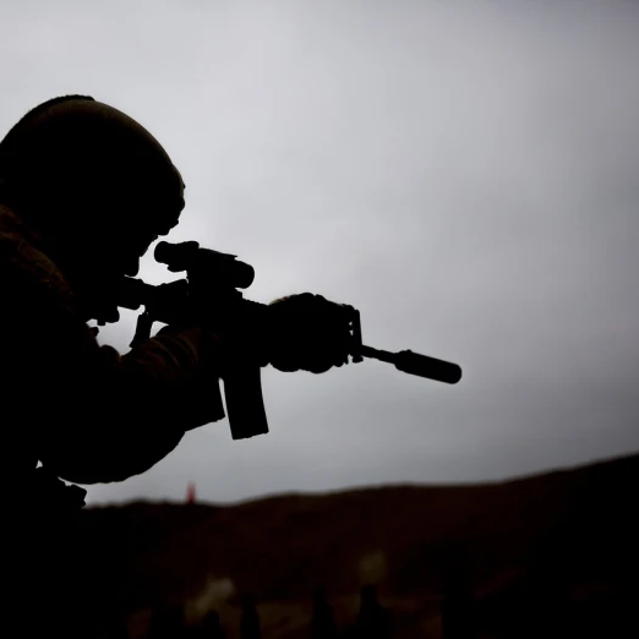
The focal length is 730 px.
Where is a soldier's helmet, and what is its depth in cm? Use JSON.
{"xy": [89, 167], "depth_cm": 99.0}
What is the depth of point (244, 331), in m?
1.19
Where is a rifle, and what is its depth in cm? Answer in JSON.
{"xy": [236, 310], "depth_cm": 119.5}
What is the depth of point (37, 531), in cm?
81.4
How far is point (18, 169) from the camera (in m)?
0.99
